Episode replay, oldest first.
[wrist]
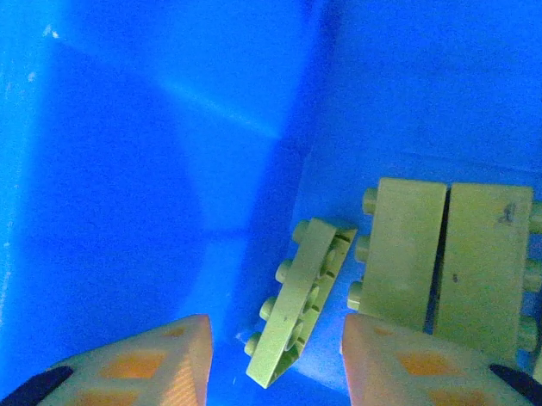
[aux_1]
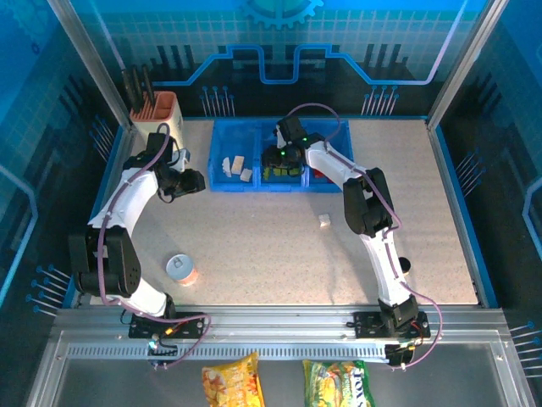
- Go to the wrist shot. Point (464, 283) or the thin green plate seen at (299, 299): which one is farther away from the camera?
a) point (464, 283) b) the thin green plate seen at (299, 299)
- b
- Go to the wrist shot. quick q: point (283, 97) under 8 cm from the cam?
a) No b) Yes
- a
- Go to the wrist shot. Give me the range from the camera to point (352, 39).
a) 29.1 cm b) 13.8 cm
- b
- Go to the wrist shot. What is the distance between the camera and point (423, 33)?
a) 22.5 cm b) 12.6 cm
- b
